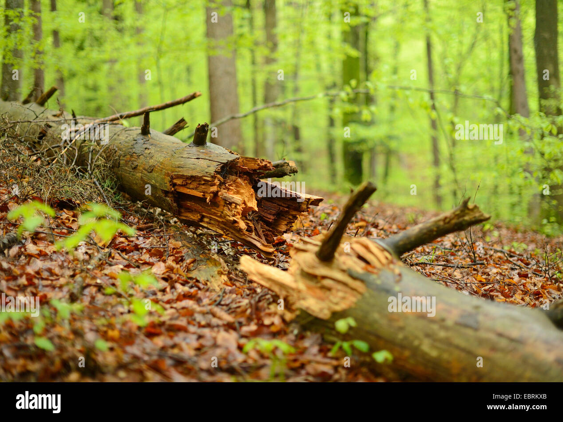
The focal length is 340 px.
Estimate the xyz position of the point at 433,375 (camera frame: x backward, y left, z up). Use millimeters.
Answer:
(-2399, -1058, -1147)

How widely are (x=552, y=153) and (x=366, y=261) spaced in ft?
18.2

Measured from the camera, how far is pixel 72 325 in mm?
2575

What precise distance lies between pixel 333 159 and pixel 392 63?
19.4ft

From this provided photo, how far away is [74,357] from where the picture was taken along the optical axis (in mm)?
2304

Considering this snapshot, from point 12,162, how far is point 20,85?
3.80m

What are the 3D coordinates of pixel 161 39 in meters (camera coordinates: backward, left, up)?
(-9.61, 3.35, 4.78)

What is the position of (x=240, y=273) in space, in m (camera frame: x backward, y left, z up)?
(-3.95, 0.47, -0.72)

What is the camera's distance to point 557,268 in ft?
17.1

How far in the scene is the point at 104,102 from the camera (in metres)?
13.4

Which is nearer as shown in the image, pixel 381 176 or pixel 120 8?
pixel 120 8

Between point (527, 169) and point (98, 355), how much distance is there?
1049 centimetres

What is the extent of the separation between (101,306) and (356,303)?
7.00 ft

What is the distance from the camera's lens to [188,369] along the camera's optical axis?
2.43 metres

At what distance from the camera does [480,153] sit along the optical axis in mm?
10997

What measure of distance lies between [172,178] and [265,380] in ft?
8.12

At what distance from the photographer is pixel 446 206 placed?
18.2 m

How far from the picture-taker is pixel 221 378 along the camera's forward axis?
93.6 inches

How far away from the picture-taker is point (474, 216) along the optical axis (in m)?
2.78
